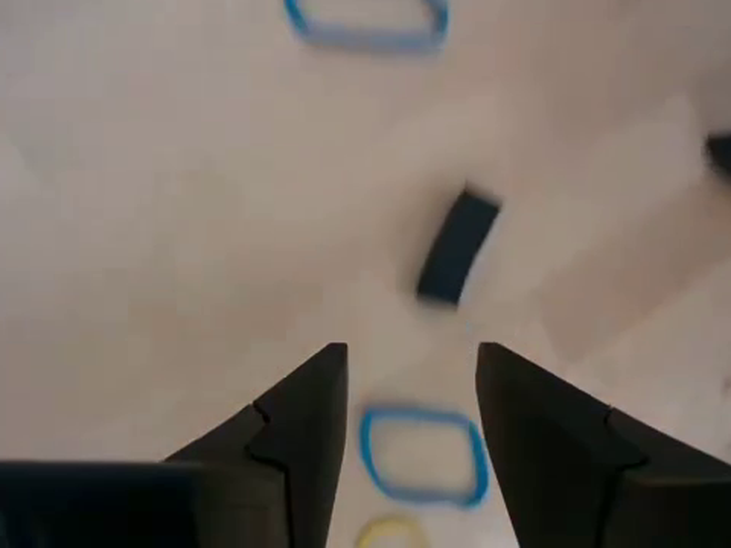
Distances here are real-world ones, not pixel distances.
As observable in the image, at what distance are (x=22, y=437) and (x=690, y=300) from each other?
1.062 ft

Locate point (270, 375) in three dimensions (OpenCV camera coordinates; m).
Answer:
(-0.040, 0.043, 0.207)

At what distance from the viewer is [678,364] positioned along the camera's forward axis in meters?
0.271

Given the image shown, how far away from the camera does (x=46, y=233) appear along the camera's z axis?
181 millimetres

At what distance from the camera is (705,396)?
27.7cm

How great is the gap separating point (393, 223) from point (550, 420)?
156mm

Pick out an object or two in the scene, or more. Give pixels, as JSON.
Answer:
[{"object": "black band", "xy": [459, 242]}]

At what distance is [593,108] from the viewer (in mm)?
249

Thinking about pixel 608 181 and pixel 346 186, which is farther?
pixel 608 181

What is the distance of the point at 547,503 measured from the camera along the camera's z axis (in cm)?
7.3

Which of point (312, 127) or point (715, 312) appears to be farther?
point (715, 312)

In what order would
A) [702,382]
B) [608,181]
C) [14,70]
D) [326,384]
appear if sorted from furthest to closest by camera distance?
[702,382] > [608,181] > [14,70] > [326,384]

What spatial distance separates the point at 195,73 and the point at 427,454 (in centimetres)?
19.3

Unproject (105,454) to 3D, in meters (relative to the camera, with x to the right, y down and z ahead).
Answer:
(-0.102, 0.071, 0.189)

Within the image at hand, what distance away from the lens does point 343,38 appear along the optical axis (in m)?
0.211

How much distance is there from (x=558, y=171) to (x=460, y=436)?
0.137 metres

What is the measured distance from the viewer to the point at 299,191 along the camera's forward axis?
8.18 inches

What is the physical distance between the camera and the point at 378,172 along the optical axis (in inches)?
8.57
